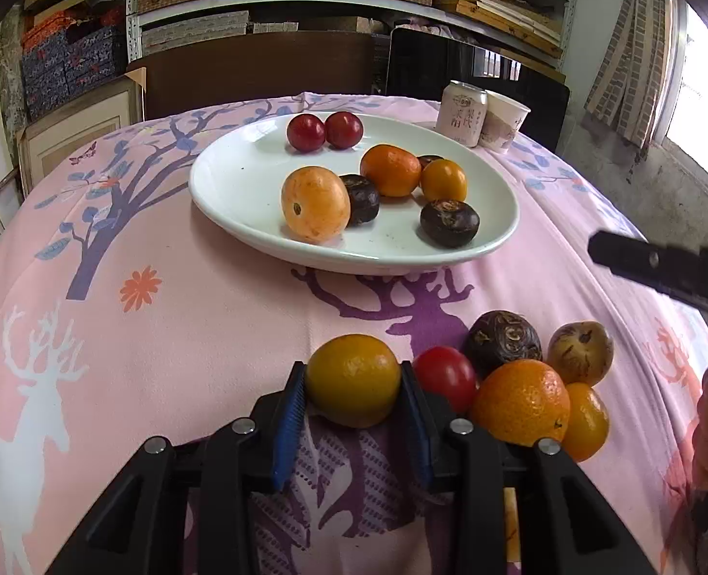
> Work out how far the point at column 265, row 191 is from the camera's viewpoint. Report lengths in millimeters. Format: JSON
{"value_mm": 220}
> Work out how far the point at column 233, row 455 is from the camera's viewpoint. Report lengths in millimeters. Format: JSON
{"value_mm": 64}
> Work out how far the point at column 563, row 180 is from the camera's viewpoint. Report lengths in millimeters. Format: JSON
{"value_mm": 337}
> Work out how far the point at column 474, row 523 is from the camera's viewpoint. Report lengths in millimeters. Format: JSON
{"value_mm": 43}
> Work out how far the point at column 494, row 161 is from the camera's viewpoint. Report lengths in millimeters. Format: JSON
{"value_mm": 345}
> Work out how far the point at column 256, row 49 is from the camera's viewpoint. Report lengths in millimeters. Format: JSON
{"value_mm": 738}
